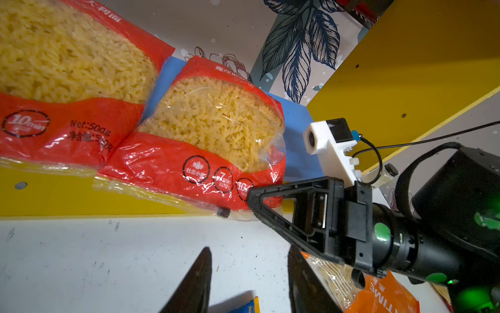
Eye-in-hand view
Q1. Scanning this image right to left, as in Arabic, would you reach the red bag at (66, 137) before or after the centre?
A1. After.

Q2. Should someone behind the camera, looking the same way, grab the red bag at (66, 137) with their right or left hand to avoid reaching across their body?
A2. Left.

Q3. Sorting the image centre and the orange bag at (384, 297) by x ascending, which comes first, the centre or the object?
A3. The centre.

